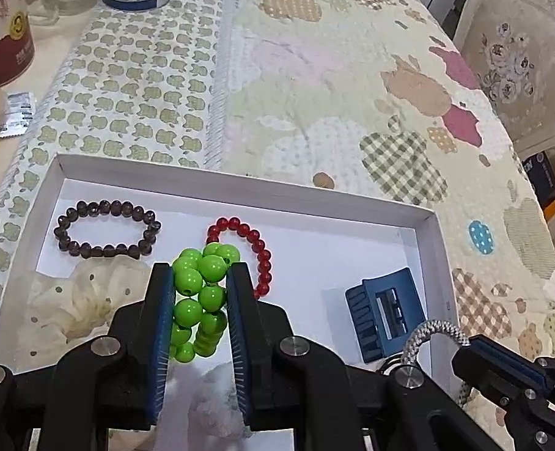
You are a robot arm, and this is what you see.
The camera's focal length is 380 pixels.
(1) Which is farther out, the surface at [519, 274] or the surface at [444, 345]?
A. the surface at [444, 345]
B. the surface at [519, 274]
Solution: B
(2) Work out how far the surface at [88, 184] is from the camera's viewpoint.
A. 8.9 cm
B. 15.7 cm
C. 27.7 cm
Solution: C
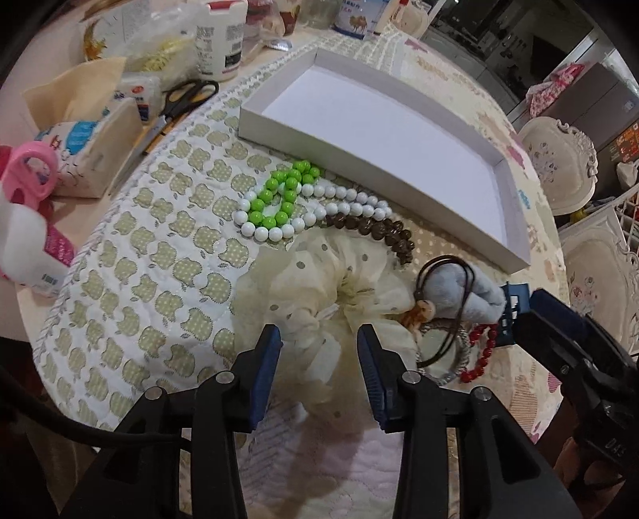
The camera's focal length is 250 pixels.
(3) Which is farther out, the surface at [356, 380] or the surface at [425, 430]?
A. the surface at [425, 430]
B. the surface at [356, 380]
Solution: B
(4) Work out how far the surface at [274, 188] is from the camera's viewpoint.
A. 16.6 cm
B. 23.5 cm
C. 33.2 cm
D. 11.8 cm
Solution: A
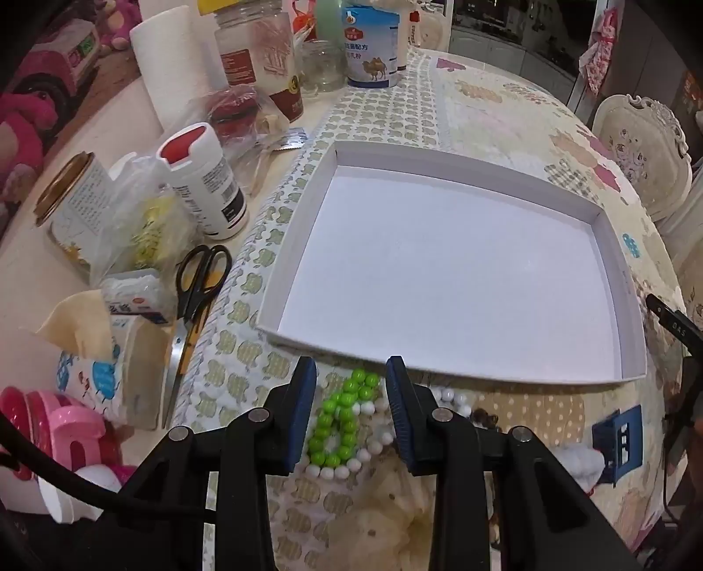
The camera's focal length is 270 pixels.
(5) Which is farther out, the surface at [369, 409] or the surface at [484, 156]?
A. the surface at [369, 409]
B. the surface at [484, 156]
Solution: B
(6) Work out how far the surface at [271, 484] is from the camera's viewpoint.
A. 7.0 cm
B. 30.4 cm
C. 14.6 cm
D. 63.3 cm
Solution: C
